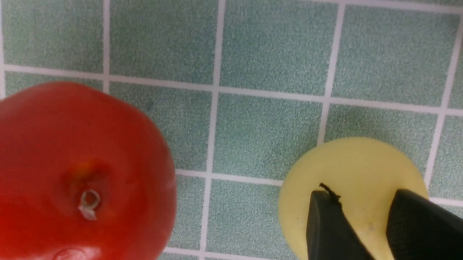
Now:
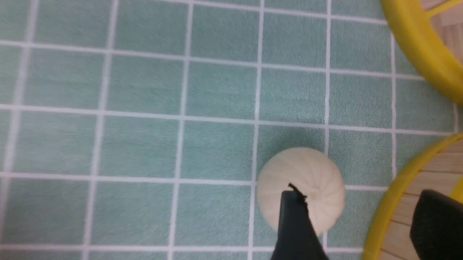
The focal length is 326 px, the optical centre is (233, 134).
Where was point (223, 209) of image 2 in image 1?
[412, 48]
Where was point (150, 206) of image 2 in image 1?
[302, 36]
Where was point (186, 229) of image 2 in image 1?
[352, 74]
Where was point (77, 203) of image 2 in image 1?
[202, 26]
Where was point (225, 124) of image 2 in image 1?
out of view
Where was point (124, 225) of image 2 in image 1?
[265, 62]
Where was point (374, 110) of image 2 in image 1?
out of view
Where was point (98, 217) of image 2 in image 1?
[231, 47]
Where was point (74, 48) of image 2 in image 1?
out of view
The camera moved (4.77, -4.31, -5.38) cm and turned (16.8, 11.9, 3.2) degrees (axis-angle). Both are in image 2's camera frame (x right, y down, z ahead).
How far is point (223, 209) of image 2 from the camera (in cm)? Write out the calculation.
In image 1: (412, 48)
Lens distortion: small
With the camera's turn undone = (412, 48) rotated by (-16.8, -11.9, -3.2) degrees = (325, 142)
Shift in x = 325 − 223 = 102 px
Pixels from centre = 325 − 233 = 92 px
Depth = (focal length × move right − pixels from centre × move ahead) ÷ shift = (326 × 4.77 − 92 × (-5.38)) ÷ 102 = (1555.02 − (-494.96)) ÷ 102 = 2049.98 ÷ 102 = 20.1 cm
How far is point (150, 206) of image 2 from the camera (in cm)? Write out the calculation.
In image 1: (302, 36)
Lens distortion: small
With the camera's turn undone = (302, 36) rotated by (-16.8, -11.9, -3.2) degrees = (229, 134)
Shift in x = 229 − 150 = 79 px
Pixels from centre = 229 − 233 = -4 px
Depth = (focal length × move right − pixels from centre × move ahead) ÷ shift = (326 × 4.77 − (-4) × (-5.38)) ÷ 79 = (1555.02 − 21.52) ÷ 79 = 1533.5 ÷ 79 = 19.4 cm
